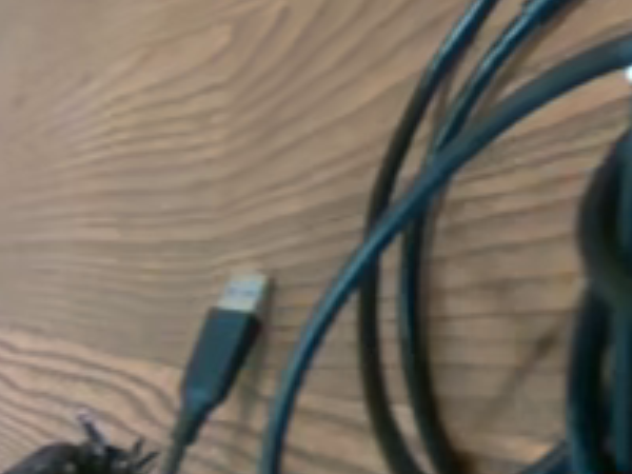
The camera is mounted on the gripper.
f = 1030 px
**How far from the camera would you say point <601, 33> is? (Unit: millimeters)**
210

**How far does point <434, 213> lie from the point of view of this shot? (Unit: millimeters)**
244

**Please tell me whether point <222, 267> or point <425, 267> is farther from the camera.**
point <222, 267>

